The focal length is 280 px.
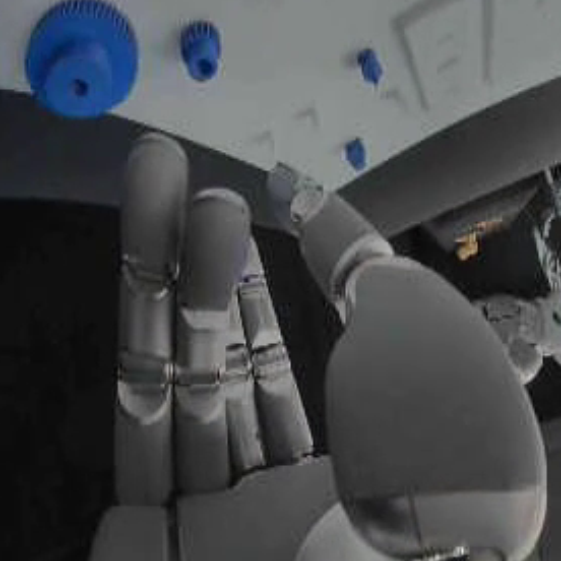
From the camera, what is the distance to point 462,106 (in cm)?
22.4

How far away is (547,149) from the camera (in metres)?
0.34

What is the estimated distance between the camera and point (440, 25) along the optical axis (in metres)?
0.13

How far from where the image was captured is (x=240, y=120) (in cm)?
20.0

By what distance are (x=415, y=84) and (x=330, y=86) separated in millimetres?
78

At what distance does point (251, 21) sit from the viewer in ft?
0.42

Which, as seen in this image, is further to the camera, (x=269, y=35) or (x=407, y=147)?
(x=407, y=147)

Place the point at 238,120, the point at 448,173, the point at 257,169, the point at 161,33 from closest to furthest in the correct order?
the point at 161,33 → the point at 238,120 → the point at 257,169 → the point at 448,173

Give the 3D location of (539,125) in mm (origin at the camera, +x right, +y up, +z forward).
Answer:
(370, 195, 263)

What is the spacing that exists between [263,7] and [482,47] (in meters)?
0.17

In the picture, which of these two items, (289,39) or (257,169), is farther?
(257,169)

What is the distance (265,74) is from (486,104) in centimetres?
24.1

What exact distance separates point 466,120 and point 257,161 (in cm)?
24.4

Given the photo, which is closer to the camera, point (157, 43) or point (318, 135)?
point (157, 43)

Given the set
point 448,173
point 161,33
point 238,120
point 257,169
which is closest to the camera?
point 161,33

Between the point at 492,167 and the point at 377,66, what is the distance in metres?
0.40

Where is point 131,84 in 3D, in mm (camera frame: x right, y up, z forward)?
(-82, 84, 124)

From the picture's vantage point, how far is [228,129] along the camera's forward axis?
204 mm

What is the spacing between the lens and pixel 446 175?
39.9 cm

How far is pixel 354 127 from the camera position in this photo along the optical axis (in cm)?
24.0

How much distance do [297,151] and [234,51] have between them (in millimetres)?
123

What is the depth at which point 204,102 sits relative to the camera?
0.568 ft

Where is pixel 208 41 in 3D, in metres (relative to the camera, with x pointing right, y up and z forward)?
(-0.037, 0.093, 0.115)
